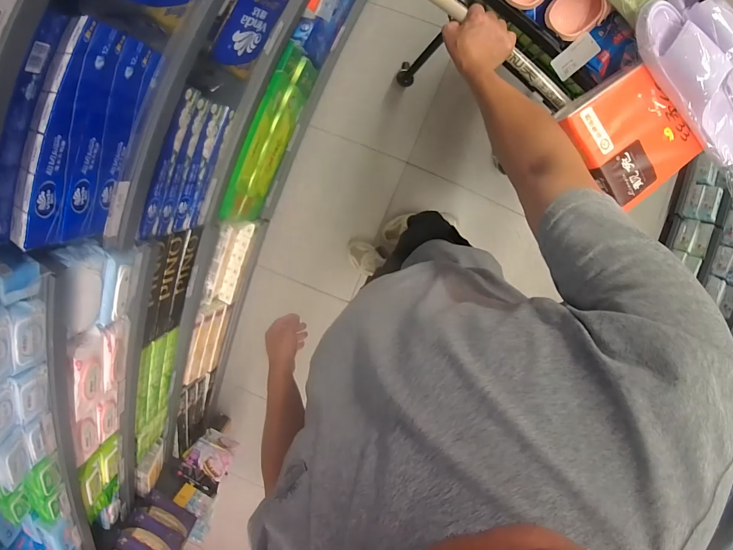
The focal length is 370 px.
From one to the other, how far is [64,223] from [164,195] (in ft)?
0.952

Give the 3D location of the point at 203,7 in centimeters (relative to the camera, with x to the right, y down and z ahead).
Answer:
(-27.9, -45.9, 46.9)

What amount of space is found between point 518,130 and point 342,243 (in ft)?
3.666

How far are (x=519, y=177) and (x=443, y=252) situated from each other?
249 mm

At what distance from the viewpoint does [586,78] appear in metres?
0.466

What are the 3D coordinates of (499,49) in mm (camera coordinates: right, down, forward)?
(184, -315, 425)

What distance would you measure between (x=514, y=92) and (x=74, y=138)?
572 mm

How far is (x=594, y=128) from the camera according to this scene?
1.276ft

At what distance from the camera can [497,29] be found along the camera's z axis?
0.420 m

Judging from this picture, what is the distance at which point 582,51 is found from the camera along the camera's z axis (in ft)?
1.383

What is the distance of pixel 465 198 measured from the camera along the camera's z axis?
1318 millimetres

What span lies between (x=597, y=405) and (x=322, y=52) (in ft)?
4.188

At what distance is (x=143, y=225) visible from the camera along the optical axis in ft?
2.097

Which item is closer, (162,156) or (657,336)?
(657,336)

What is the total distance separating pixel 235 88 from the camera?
82.6 centimetres

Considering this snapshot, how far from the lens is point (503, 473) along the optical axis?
0.164 m

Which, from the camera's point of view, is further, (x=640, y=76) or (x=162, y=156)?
(x=162, y=156)

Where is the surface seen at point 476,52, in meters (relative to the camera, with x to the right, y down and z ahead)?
(0.148, -0.302, 0.424)

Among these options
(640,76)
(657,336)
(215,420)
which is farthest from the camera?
(215,420)

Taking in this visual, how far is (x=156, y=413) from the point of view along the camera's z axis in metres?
1.021

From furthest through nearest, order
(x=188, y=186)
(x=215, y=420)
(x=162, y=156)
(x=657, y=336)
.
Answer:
(x=215, y=420) > (x=188, y=186) > (x=162, y=156) > (x=657, y=336)

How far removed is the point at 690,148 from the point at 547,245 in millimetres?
368

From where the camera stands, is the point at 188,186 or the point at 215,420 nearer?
the point at 188,186
